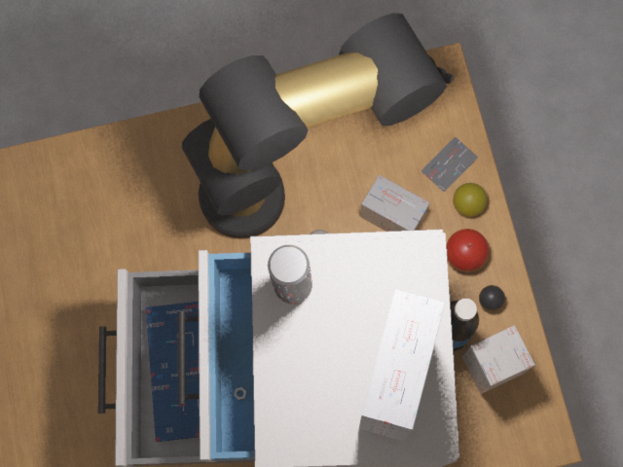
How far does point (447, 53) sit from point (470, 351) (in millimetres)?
547

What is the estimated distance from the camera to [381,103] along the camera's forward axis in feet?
4.95

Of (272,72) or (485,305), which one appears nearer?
(272,72)

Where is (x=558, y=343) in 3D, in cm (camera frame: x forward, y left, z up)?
(239.7, -54.5, -24.4)

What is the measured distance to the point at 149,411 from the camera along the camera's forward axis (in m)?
1.65

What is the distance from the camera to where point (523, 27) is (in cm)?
258.0

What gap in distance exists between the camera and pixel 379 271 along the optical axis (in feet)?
4.86

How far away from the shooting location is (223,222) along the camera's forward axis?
1.79 m

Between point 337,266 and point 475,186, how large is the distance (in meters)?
0.40

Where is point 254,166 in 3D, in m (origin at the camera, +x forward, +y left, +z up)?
(1.525, 0.080, 0.094)

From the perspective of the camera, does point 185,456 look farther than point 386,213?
No

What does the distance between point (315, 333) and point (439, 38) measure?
51.18 inches

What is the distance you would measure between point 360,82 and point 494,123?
108.6cm

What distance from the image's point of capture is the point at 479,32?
258.0cm

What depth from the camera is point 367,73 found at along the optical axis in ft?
4.92

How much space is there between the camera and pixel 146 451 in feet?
5.35
